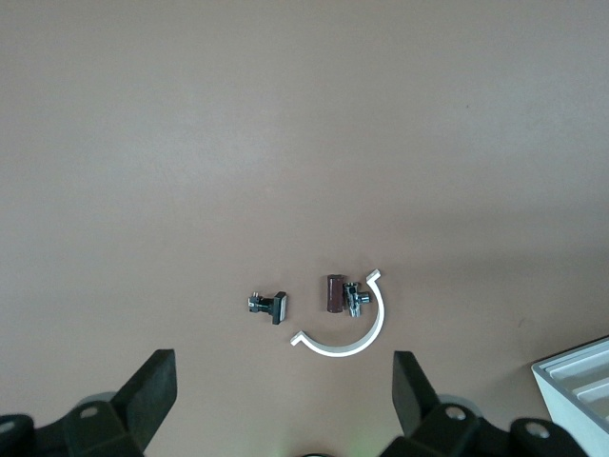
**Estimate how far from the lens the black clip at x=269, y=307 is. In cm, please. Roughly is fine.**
Depth: 64 centimeters.

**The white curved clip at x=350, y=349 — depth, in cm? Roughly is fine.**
I'd estimate 65 centimeters.

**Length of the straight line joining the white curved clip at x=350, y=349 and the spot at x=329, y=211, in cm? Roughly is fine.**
Approximately 24 centimeters.

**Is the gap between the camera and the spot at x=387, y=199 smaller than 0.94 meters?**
Yep.

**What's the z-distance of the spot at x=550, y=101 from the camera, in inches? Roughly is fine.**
Somewhere near 23 inches.

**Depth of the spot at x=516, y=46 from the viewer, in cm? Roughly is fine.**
It's 57 centimeters away.

